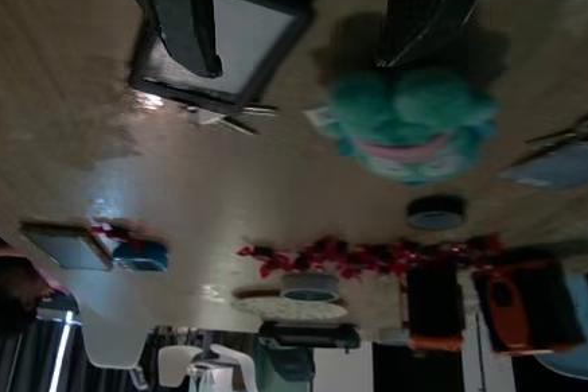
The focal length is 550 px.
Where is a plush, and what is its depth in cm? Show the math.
Position in the image: (416, 127)
Edge pixels: (319, 126), (494, 126)
Apparent span = 494 - 319 = 175 px
Actual span ≈ 8.8 cm
Depth = focal length · actual span / apparent span = 550 · 8.8 / 175 = 27.7 cm
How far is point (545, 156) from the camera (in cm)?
35.4
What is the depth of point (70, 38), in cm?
28.0
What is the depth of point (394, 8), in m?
0.10
